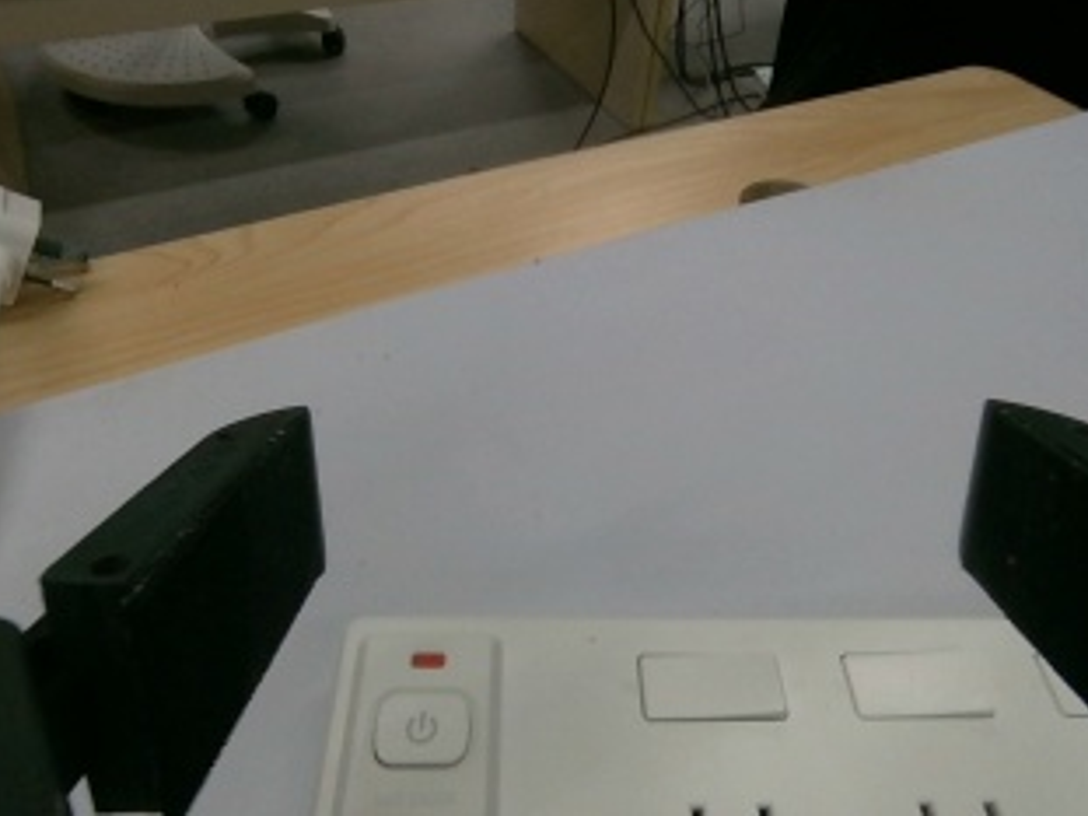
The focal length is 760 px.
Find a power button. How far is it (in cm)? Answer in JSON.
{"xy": [421, 719], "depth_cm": 14.5}
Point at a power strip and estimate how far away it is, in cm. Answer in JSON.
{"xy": [638, 719], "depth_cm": 15.0}
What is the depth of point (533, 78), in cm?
176.0
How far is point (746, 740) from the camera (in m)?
0.15
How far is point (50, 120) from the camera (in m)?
1.51
